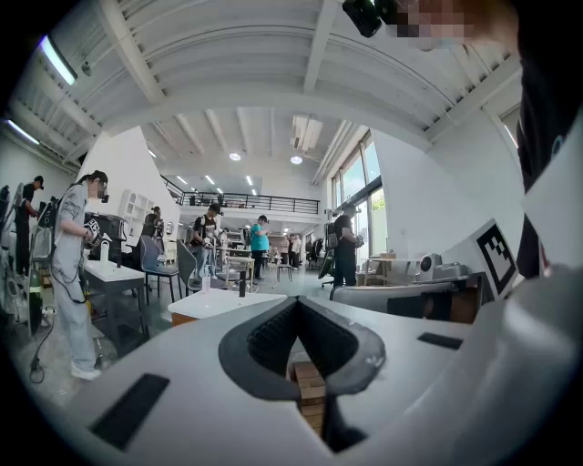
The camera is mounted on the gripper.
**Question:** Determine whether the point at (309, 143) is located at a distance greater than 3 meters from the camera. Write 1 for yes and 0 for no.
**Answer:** 1

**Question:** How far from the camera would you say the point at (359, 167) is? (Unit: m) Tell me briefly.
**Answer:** Roughly 3.98 meters.

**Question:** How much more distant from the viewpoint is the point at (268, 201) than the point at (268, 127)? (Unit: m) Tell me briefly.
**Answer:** Roughly 1.78 meters.

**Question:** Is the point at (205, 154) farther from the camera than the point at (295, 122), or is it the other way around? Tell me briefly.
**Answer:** Farther: the point at (205, 154)

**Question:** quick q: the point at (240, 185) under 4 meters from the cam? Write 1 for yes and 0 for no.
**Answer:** 0

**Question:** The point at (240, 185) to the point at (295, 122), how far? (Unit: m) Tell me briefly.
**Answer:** Approximately 4.52 meters.

